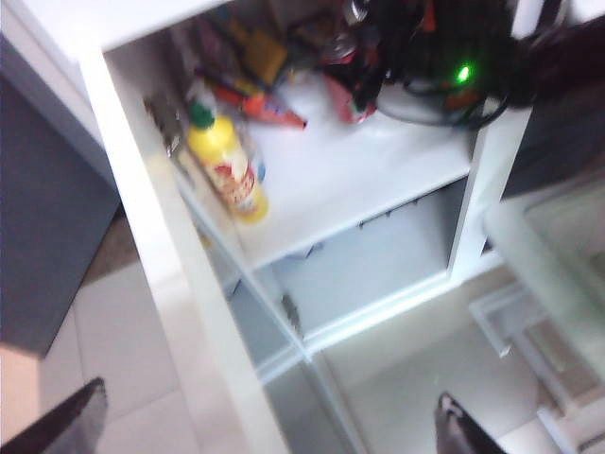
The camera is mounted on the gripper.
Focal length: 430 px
> Which of the two, the surface at (318, 114) or the surface at (175, 269), is further from the camera?
the surface at (318, 114)
> Which of the two, the surface at (84, 70) or the surface at (585, 203), is further from the camera?
the surface at (585, 203)
> Which of the two, the surface at (111, 86) or the surface at (444, 373), is further from the camera?
the surface at (444, 373)
